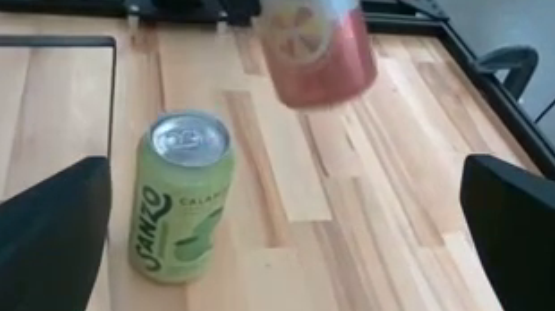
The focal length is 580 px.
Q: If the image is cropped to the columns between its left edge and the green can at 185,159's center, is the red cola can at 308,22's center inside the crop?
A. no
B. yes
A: A
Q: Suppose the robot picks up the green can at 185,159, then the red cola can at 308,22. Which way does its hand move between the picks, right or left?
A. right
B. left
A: A
